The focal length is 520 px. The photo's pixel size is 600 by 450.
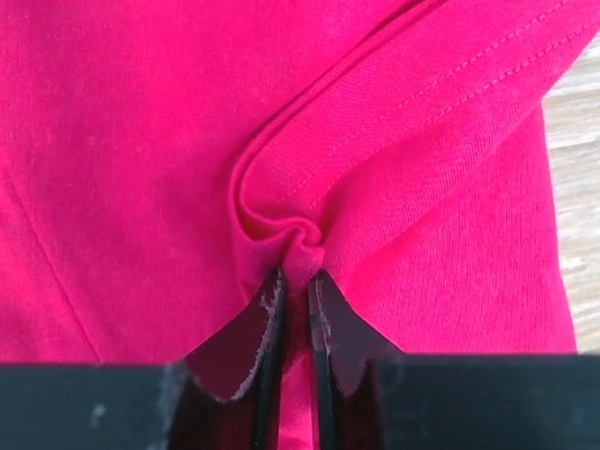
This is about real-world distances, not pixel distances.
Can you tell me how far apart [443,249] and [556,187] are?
0.149 feet

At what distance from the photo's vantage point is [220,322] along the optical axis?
15.8 centimetres

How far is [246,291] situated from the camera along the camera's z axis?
0.156 meters

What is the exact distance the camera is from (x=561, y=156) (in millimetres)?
167

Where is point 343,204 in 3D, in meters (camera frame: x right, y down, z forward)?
(0.013, -0.006, 0.154)

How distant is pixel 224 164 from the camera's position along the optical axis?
0.150 meters

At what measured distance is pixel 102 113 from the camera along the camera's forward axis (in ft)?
0.467

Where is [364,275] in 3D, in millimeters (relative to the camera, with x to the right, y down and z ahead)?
(20, 16, 161)

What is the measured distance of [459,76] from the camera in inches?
5.82

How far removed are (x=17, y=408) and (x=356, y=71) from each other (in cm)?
13.2

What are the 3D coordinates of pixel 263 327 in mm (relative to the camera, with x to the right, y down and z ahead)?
(-7, 20, 100)

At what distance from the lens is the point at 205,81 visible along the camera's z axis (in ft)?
0.476

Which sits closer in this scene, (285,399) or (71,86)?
(71,86)

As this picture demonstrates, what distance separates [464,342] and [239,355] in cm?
10.6

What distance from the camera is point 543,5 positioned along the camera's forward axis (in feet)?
0.484

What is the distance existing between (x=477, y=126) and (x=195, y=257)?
0.093 m

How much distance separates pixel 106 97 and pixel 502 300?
13.7 centimetres

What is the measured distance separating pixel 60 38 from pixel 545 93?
14.2cm

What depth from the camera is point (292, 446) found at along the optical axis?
0.536ft
